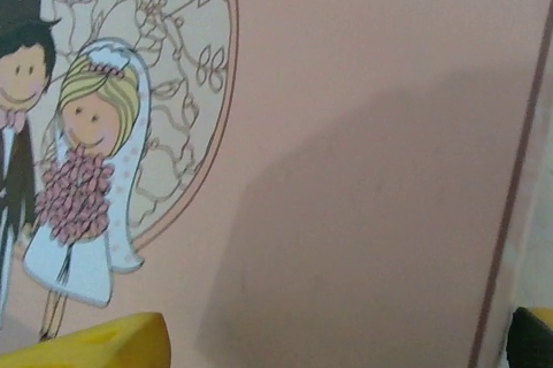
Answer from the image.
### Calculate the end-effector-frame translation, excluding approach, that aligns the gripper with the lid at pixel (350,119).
right: 2 mm and up: 39 mm

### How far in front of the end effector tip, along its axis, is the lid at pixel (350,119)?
23 mm

